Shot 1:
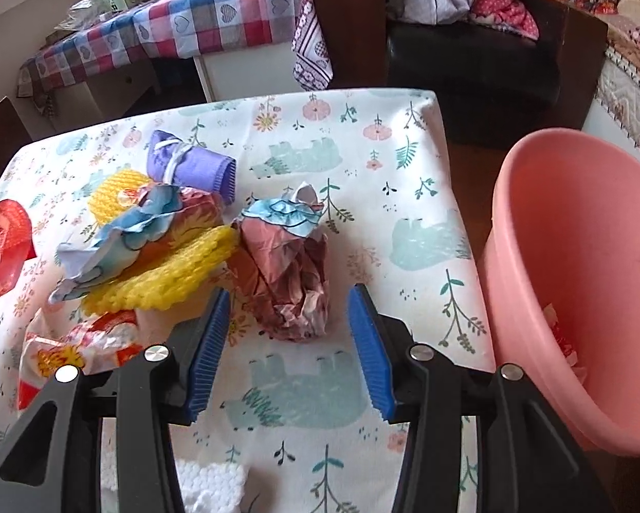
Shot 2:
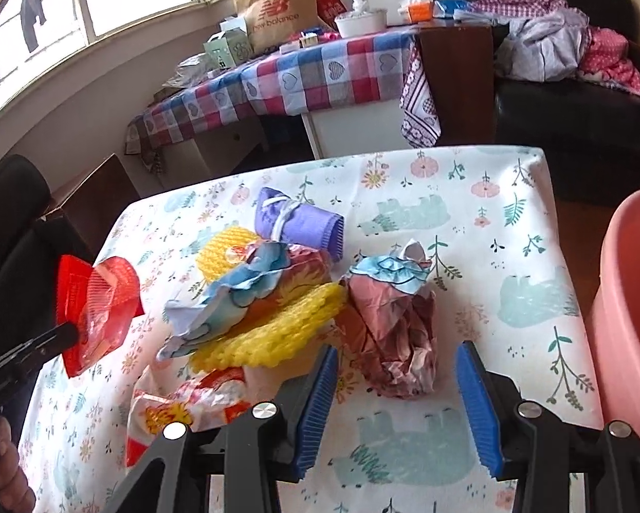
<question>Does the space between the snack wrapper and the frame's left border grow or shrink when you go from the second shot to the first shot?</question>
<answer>shrink</answer>
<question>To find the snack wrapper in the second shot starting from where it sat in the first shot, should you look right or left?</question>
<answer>right</answer>
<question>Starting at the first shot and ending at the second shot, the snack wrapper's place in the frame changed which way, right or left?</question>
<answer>right</answer>
